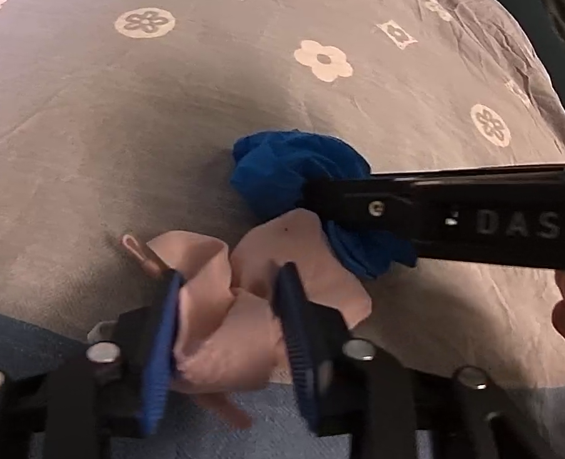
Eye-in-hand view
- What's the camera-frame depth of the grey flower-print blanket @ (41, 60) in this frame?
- Around 7.3 inches.
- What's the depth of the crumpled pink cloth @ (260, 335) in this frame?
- Around 4.2 inches.
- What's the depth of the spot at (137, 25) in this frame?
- Around 9.0 inches.
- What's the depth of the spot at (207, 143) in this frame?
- Around 7.5 inches.
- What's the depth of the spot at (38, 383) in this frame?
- Around 2.7 inches.
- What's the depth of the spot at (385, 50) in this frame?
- Around 11.7 inches.
